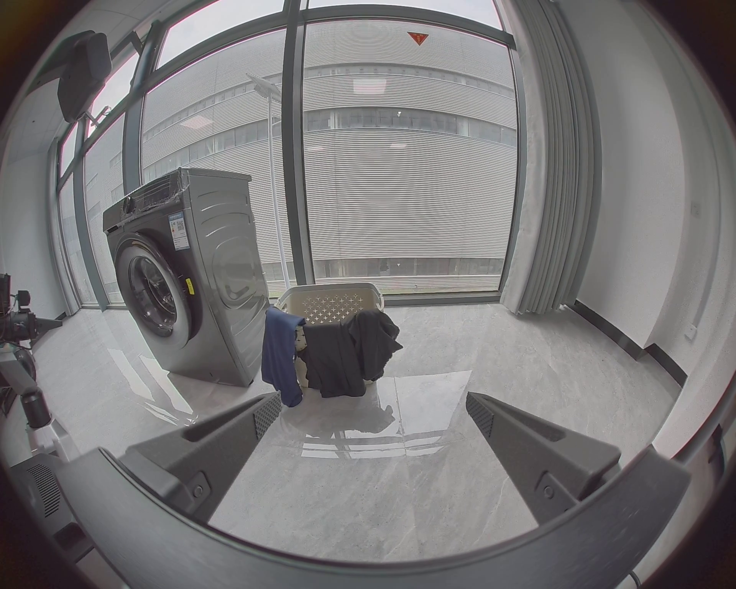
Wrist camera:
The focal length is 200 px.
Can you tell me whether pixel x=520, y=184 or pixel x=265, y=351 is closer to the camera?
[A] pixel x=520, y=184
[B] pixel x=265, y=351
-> [B]
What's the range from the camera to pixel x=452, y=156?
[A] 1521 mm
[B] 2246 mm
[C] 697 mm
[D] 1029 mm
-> [D]
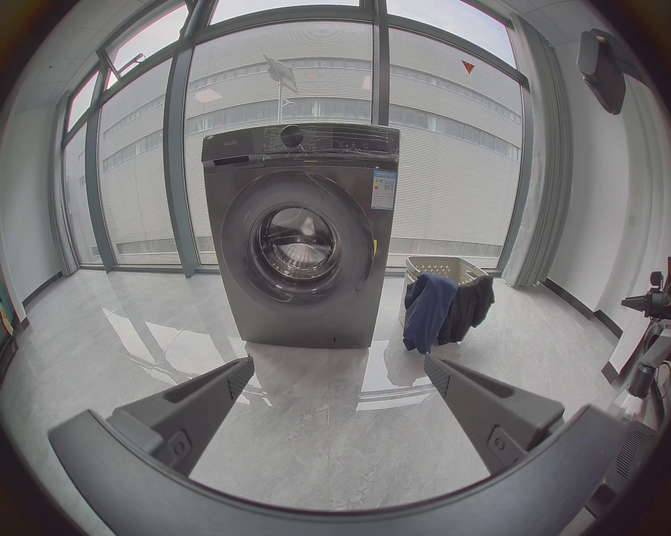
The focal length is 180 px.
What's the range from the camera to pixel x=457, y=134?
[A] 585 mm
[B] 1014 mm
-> [B]
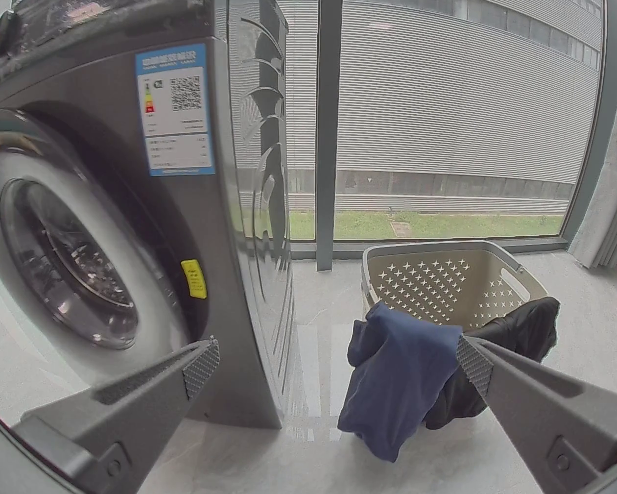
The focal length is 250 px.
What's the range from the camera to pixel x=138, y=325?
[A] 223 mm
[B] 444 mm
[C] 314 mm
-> [C]
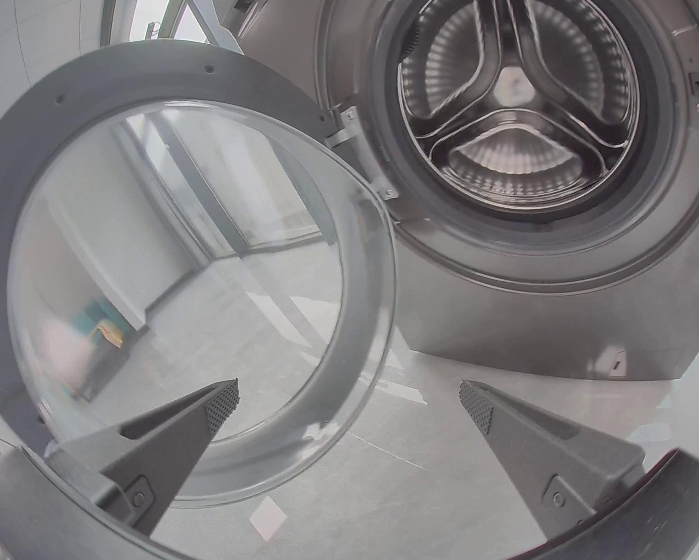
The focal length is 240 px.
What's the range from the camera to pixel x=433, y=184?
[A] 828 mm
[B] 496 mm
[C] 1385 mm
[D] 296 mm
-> [D]
